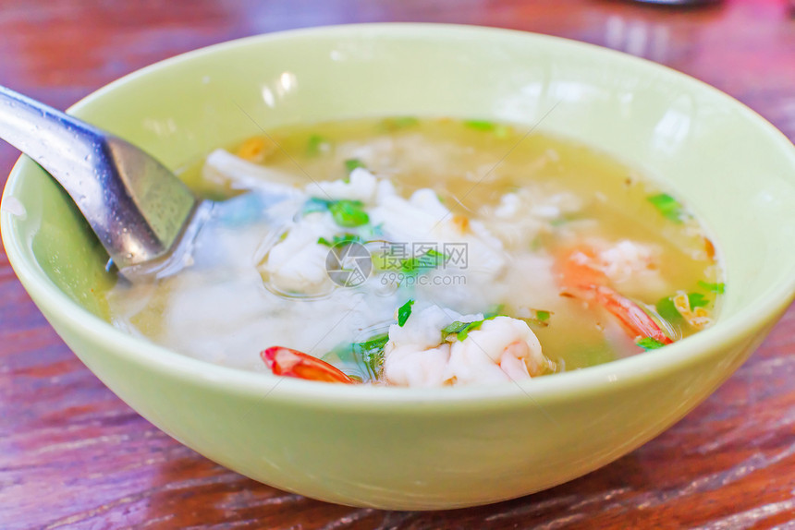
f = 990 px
| the shrimp at (461, 354) camera range | 22 cm |
| depth to the spot at (42, 424) | 25 cm |
| distance from the green herb garnish at (463, 328) to the chopped green onion at (423, 261) | 5 cm |
